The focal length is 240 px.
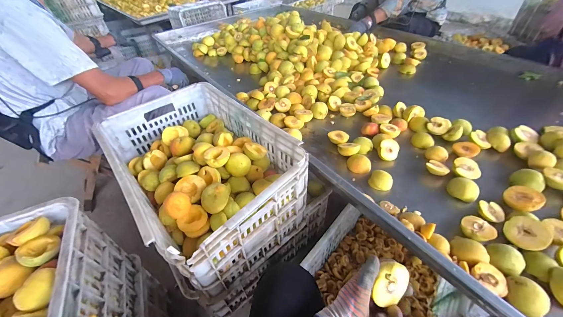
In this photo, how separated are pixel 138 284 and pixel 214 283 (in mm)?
259

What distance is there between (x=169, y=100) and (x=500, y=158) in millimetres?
1045

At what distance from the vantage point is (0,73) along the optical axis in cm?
74.1

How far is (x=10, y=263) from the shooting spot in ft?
1.34

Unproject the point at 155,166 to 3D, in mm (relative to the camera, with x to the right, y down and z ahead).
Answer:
(-401, 26, 755)

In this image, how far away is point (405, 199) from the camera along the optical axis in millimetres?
610

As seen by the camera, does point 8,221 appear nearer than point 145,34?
Yes

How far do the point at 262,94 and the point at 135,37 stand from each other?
84.51 inches

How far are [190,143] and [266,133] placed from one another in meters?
0.25

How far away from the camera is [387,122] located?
805mm

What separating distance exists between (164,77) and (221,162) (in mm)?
644

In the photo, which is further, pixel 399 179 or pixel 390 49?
pixel 390 49

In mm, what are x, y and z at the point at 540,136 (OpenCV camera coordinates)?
(782, -67, 713)

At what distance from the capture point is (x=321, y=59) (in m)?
1.11

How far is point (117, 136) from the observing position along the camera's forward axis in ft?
2.39

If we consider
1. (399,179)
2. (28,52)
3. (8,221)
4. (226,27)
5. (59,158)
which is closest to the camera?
(8,221)

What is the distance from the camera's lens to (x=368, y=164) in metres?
0.69

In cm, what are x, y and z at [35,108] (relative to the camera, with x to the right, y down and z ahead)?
(-87.7, -17.9, 84.1)

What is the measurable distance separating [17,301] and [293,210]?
20.37 inches

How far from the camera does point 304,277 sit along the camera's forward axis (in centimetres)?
45.8

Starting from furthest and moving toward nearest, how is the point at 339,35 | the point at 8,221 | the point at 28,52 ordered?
1. the point at 339,35
2. the point at 28,52
3. the point at 8,221

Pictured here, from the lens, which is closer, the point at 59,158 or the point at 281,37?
the point at 59,158

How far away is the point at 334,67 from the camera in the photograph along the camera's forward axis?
1.09 m
